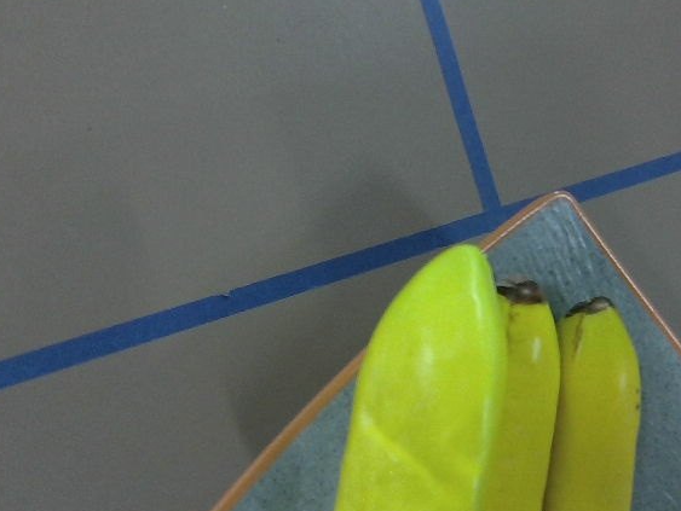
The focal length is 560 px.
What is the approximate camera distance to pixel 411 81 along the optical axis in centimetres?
27.2

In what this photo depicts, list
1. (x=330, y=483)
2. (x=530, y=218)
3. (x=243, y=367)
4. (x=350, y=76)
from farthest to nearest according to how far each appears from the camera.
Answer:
(x=350, y=76) > (x=243, y=367) > (x=530, y=218) > (x=330, y=483)

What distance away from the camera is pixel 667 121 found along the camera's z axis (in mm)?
315

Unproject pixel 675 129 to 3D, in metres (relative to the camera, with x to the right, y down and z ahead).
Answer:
(0.192, -0.072, 0.317)

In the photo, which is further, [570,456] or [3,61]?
[3,61]

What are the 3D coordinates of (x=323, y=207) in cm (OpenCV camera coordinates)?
(-0.8, -2.2, 25.3)

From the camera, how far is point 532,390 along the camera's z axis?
19.0 centimetres

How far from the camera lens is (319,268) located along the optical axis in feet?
0.82

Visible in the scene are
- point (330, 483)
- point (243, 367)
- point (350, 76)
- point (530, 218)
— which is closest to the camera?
point (330, 483)

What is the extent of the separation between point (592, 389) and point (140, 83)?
21.3cm

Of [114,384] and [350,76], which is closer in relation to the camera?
[114,384]

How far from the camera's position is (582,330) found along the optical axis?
202mm

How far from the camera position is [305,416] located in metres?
0.18

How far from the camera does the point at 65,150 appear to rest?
226mm

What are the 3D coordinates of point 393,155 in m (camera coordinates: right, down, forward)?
(0.025, -0.047, 0.265)

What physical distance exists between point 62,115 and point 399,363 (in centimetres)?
17.4

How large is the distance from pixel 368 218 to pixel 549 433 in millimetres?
119

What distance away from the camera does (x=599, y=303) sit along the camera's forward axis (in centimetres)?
20.7

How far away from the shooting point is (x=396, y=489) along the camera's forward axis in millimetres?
128

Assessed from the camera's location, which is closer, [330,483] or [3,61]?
[330,483]

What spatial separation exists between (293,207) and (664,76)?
0.23 meters

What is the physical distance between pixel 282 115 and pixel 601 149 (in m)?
0.17

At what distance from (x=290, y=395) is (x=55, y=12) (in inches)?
7.25
